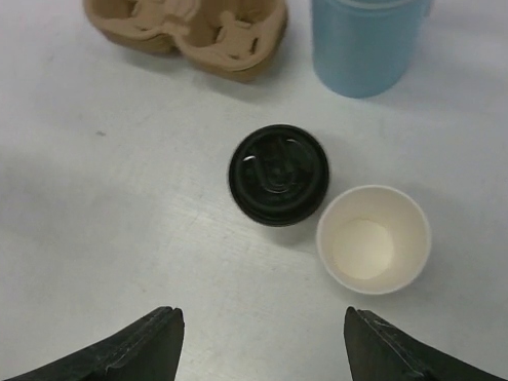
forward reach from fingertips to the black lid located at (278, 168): 0.182 meters.
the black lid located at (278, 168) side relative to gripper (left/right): Right.
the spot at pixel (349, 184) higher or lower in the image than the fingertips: Higher.
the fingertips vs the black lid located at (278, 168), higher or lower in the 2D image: Lower.
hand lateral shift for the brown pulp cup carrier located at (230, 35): 0.034 meters left.
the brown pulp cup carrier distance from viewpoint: 0.441 meters.
